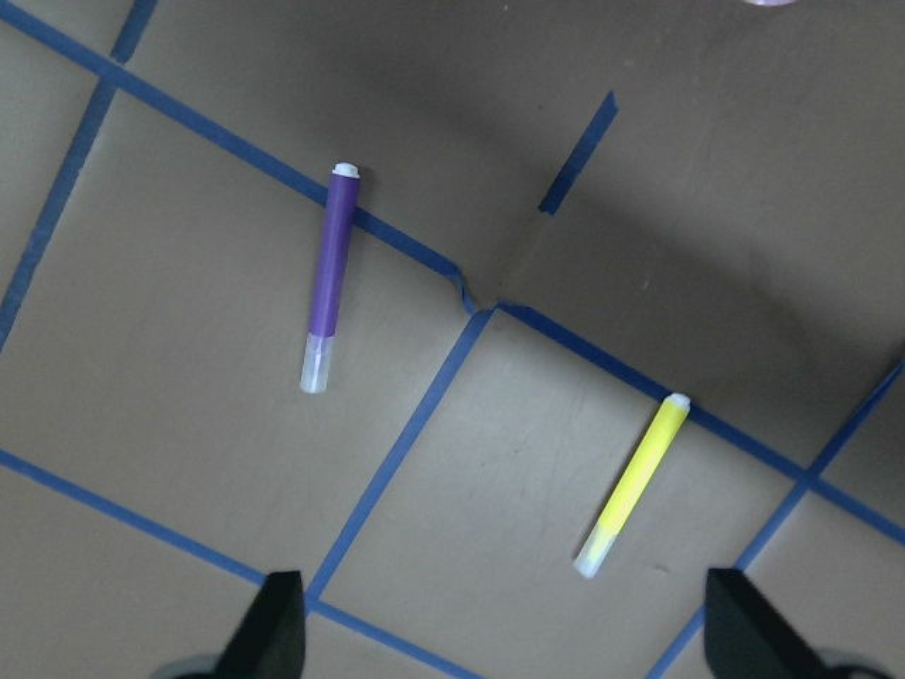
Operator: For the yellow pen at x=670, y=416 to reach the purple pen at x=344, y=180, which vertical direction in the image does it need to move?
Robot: Up
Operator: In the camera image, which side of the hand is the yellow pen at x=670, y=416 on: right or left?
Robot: Right
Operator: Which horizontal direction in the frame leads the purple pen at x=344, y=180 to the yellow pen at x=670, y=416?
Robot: Right
